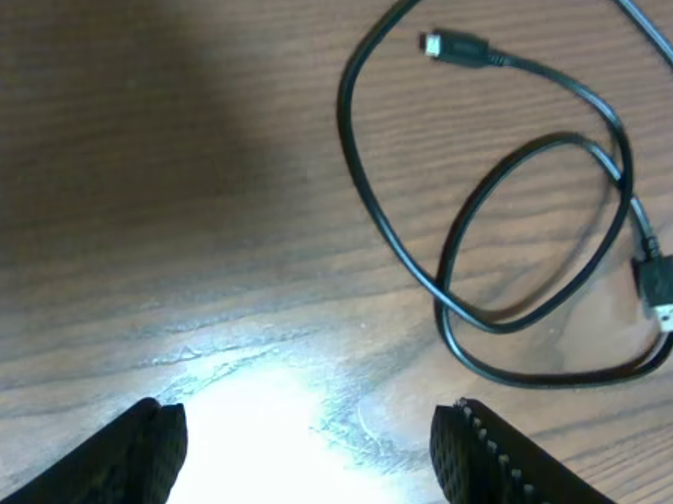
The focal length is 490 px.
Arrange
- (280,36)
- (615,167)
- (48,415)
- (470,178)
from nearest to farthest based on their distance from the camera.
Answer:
(48,415) → (280,36) → (470,178) → (615,167)

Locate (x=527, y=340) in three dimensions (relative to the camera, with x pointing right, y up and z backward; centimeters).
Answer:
(8.0, -3.8, -21.0)

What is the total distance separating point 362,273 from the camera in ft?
0.60

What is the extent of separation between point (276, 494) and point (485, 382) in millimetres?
94

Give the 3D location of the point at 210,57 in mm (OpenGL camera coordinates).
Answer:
(-43, 66, -163)

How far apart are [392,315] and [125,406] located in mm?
100

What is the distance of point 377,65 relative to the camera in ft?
0.60

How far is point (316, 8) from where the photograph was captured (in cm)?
17.5

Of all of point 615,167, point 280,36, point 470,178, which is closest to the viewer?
point 280,36

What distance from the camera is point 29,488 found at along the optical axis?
60 mm

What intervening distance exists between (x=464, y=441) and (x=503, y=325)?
11.8cm

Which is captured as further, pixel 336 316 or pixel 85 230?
pixel 336 316

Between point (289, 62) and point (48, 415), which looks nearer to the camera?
point (48, 415)

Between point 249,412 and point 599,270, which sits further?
point 599,270

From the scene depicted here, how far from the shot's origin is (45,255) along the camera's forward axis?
0.486ft

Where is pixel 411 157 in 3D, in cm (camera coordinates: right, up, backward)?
(2.8, 3.6, -18.9)

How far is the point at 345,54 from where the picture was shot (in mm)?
179

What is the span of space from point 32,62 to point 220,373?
0.381 ft

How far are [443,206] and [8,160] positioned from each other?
0.496ft

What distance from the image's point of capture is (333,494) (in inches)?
7.19

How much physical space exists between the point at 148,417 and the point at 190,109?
107 mm

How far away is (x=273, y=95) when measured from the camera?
0.17 meters

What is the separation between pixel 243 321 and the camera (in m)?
0.17
